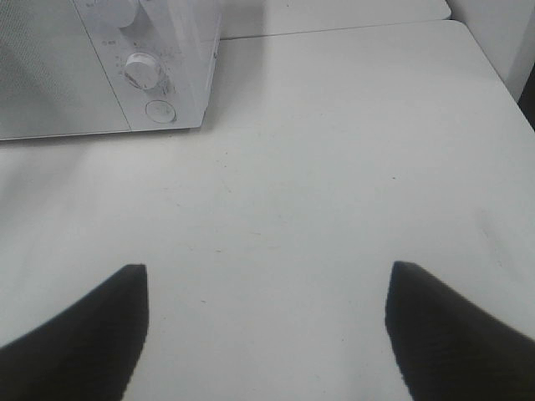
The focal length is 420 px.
To touch the microwave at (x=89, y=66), the robot must shift its gripper 19.1 cm left, 2.8 cm up and 39.0 cm forward.
